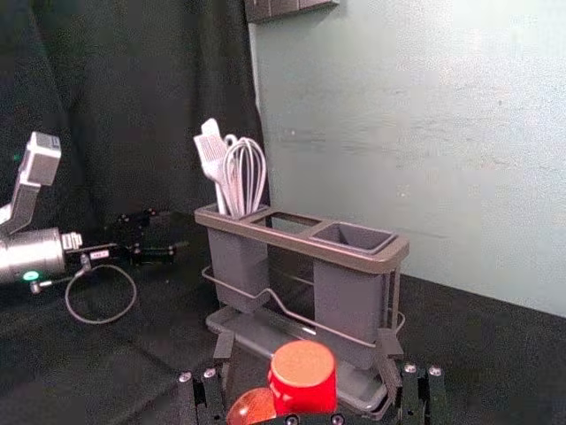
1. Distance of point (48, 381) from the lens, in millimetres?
approx. 379 millimetres
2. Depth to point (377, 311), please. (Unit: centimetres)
approx. 30 centimetres
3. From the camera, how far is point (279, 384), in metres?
approx. 0.15 metres
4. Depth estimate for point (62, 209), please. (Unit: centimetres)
approx. 80 centimetres
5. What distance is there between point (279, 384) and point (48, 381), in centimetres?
approx. 36 centimetres
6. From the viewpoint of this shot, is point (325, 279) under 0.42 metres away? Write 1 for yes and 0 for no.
1
